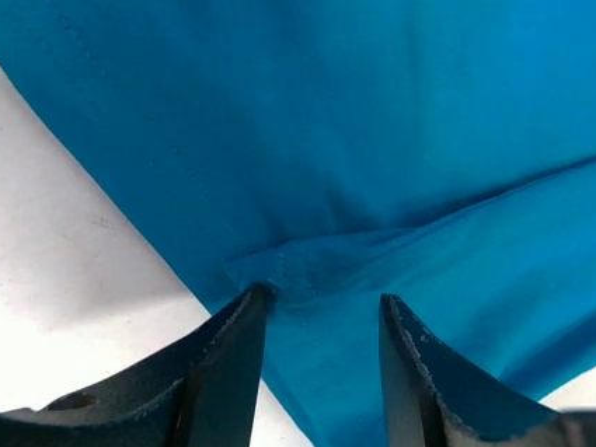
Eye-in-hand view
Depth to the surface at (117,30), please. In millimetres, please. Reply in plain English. As far as I can tell, the surface at (117,30) is 119 mm from the camera.
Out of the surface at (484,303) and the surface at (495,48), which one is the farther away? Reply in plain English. As for the surface at (484,303) and the surface at (495,48), the farther away is the surface at (484,303).
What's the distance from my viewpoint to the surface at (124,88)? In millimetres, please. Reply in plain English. The camera depth at the surface at (124,88) is 125 mm.
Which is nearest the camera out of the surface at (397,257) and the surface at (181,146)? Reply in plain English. From the camera's viewpoint, the closer of the surface at (397,257) and the surface at (181,146) is the surface at (181,146).
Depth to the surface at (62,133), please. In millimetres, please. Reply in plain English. The surface at (62,133) lies at roughly 125 mm from the camera.
